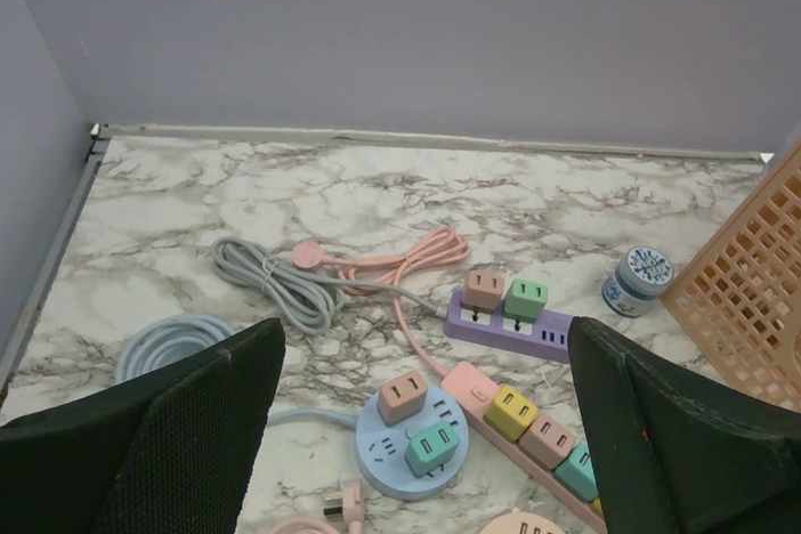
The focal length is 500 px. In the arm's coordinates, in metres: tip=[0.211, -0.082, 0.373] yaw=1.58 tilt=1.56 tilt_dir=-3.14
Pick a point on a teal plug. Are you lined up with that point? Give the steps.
Teal plug: at (430, 448)
Going straight down, the gripper lands: below the picture
Error right in the picture: about 0.042 m
Error up in the picture: about 0.064 m
Picture right, in the arm's axes = (cos(yaw), sin(yaw)) = (cos(1.58), sin(1.58)) = (-0.009, 1.000)
Picture up, in the arm's axes = (-sin(yaw), cos(yaw)) = (-1.000, -0.009)
Move = error right * picture right + error up * picture up = 0.042 * (-0.009, 1.000) + 0.064 * (-1.000, -0.009) = (-0.064, 0.041) m
Target = tip + move = (0.211, -0.082) + (-0.064, 0.041) = (0.147, -0.041) m
Distance to move = sqrt((-0.064)^2 + 0.041^2) = 0.076 m
Lined up (within 0.02 m)? 0.076 >= 0.02, so no
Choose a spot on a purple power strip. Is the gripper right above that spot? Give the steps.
Purple power strip: at (535, 339)
Going straight down, the gripper lands: below the picture
Error right in the picture: about 0.166 m
Error up in the picture: about 0.206 m
Picture right, in the arm's axes = (cos(yaw), sin(yaw)) = (cos(1.58), sin(1.58)) = (-0.009, 1.000)
Picture up, in the arm's axes = (-sin(yaw), cos(yaw)) = (-1.000, -0.009)
Move = error right * picture right + error up * picture up = 0.166 * (-0.009, 1.000) + 0.206 * (-1.000, -0.009) = (-0.207, 0.164) m
Target = tip + move = (0.211, -0.082) + (-0.207, 0.164) = (0.004, 0.082) m
Distance to move = sqrt((-0.207)^2 + 0.164^2) = 0.264 m
Lined up (within 0.02 m)? 0.264 >= 0.02, so no
